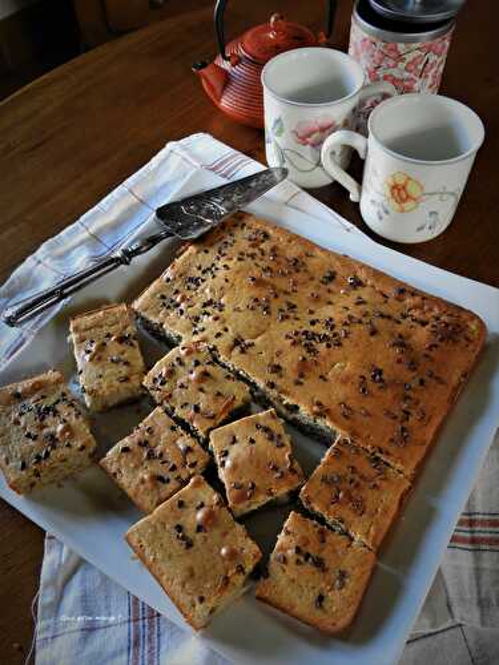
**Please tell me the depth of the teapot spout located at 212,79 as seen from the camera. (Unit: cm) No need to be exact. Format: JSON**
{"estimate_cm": 83}

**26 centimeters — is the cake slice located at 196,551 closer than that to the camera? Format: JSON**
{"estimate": false}

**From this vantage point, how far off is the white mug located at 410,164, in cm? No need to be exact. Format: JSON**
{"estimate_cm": 69}

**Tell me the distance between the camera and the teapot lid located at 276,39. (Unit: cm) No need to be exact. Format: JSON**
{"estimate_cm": 81}

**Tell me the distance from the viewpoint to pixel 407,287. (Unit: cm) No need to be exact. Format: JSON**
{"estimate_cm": 72}

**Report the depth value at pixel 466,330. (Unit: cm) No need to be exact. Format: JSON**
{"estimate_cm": 69}

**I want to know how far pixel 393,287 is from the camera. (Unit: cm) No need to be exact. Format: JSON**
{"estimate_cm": 72}

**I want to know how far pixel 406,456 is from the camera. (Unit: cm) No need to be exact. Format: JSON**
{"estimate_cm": 64}

